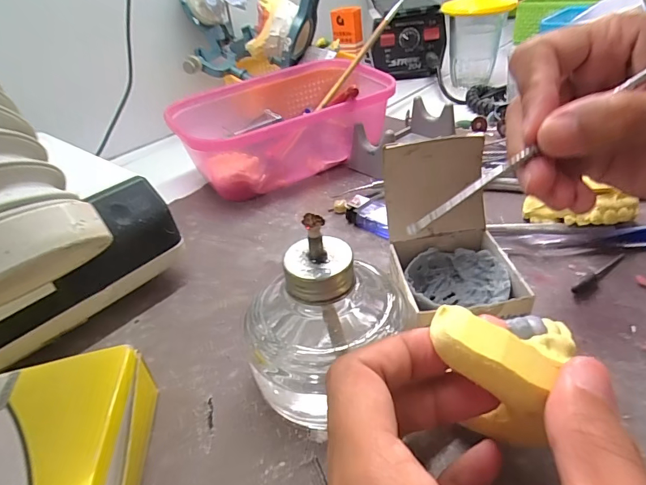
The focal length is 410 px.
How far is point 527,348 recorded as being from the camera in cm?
12.3

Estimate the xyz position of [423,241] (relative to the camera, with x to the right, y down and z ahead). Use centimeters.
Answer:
(5.5, 0.0, 22.4)

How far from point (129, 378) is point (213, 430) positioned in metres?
0.043

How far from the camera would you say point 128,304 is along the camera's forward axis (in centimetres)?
25.4

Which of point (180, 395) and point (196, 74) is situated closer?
point (180, 395)

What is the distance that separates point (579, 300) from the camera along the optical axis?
8.80 inches

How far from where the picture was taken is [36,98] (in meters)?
0.606

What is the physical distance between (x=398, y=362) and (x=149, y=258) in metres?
0.174

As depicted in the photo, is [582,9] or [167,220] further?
[582,9]

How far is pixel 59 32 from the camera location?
0.529 meters

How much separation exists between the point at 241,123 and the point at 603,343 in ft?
1.119

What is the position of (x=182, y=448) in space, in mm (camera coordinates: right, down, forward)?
(-61, 89, 178)

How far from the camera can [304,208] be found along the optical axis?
33.1 centimetres

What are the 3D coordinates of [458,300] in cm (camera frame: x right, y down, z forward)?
(7.0, 3.0, 21.4)

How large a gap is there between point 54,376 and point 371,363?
140 millimetres

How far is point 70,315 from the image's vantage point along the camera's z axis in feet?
0.733

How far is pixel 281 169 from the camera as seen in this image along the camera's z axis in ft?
1.197

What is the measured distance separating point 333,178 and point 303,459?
248 mm

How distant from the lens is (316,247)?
163mm

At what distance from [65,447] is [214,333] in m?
0.091

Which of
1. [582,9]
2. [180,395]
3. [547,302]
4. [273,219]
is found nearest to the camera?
[180,395]

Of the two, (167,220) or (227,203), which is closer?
(167,220)

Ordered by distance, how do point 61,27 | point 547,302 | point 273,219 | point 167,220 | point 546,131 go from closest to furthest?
point 546,131, point 547,302, point 167,220, point 273,219, point 61,27
